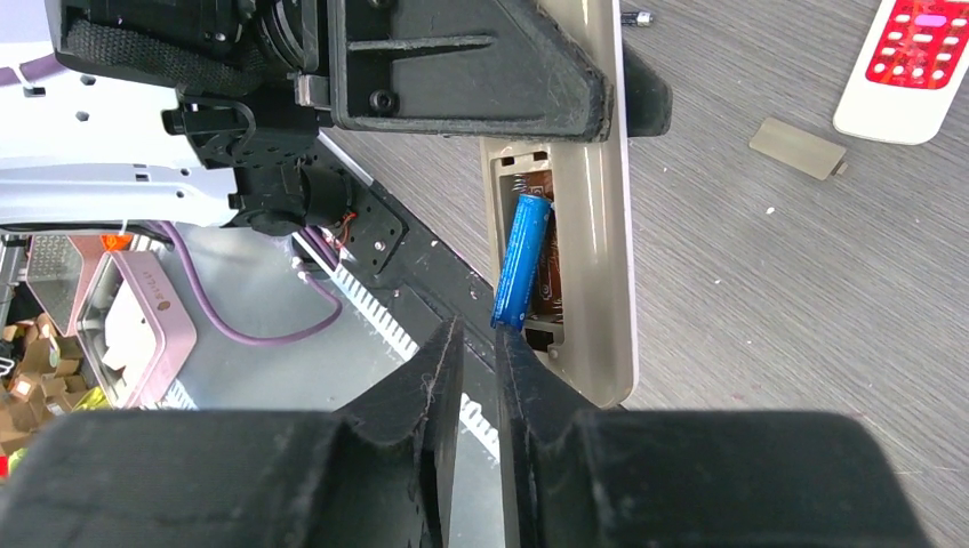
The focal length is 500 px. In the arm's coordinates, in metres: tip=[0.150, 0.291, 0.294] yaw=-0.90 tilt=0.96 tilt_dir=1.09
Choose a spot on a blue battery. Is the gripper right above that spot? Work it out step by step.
Blue battery: pixel (533, 211)
Where the gripper would land: (664, 287)
Error right in the picture: about 0.016 m (measured in the arm's xy plane; from this camera angle, the point appears left of the landing spot)
Error up in the picture: about 0.036 m
Picture right, in the arm's axes = (cos(yaw), sin(yaw)) = (cos(-0.90), sin(-0.90)) = (0.622, -0.783)
Picture up, in the arm's axes = (-sin(yaw), cos(yaw)) = (0.783, 0.622)
Move = error right * picture right + error up * picture up = 0.016 * (0.622, -0.783) + 0.036 * (0.783, 0.622) = (0.038, 0.010) m
New position = tip + move = (0.150, 0.291) + (0.038, 0.010) = (0.188, 0.301) m
Length of the move = sqrt(0.038^2 + 0.010^2) = 0.039 m
Lined up (within 0.02 m)? 0.039 >= 0.02, so no
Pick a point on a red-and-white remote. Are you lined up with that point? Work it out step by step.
Red-and-white remote: pixel (913, 63)
Where the gripper would land: (664, 287)
Error right in the picture: about 0.147 m
Error up in the picture: about 0.140 m
Picture right, in the arm's axes = (cos(yaw), sin(yaw)) = (cos(-0.90), sin(-0.90)) = (0.622, -0.783)
Picture up, in the arm's axes = (-sin(yaw), cos(yaw)) = (0.783, 0.622)
Move = error right * picture right + error up * picture up = 0.147 * (0.622, -0.783) + 0.140 * (0.783, 0.622) = (0.201, -0.028) m
New position = tip + move = (0.150, 0.291) + (0.201, -0.028) = (0.351, 0.263) m
Length of the move = sqrt(0.201^2 + (-0.028)^2) = 0.203 m
Lined up (within 0.02 m)? 0.203 >= 0.02, so no
